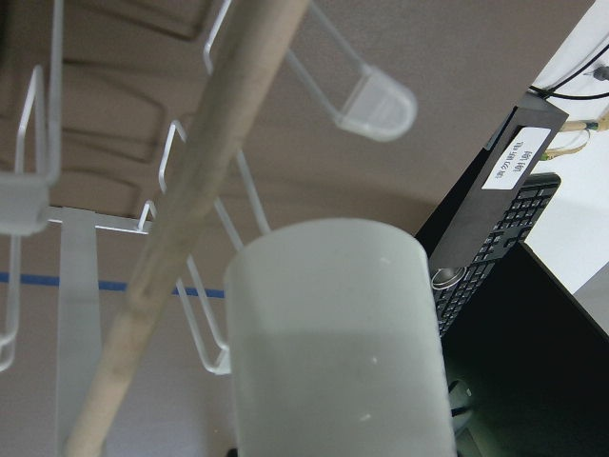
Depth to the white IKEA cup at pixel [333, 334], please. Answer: Approximately 10.7 cm
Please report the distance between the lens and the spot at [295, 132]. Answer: Approximately 32.2 cm
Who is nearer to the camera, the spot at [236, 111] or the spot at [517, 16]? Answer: The spot at [236, 111]
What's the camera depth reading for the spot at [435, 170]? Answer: Approximately 40.0 cm
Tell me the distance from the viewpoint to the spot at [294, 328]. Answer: Approximately 10.9 cm
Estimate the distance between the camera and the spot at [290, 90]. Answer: Approximately 29.9 cm
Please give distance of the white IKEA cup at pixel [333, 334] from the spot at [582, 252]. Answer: Approximately 90.7 cm
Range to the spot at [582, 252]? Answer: Approximately 84.5 cm
